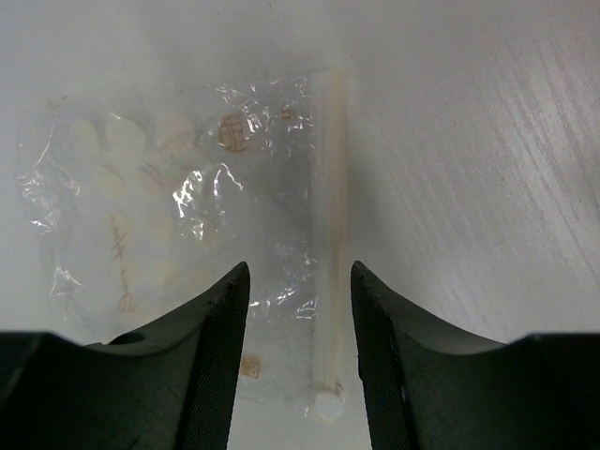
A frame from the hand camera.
<question>Q: distance between pixel (x=152, y=412) and pixel (x=498, y=97) in inches?</question>
<answer>About 5.9 in</answer>
<question>Compare the depth of pixel (x=375, y=194) and pixel (x=243, y=257). Which is farther?</question>
<answer>Pixel (x=243, y=257)</answer>
<question>closest to cam between pixel (x=498, y=97) and pixel (x=311, y=334)?</question>
<answer>Pixel (x=498, y=97)</answer>
<question>Is pixel (x=152, y=412) out past 3.9 in from the camera? Reply YES or NO.</question>
<answer>NO</answer>
<question>What is the depth value of pixel (x=28, y=180) in inches?</question>
<answer>About 8.5 in</answer>
<question>How far into the scene is pixel (x=448, y=217), counting from the camera in inches?</question>
<answer>About 6.1 in</answer>
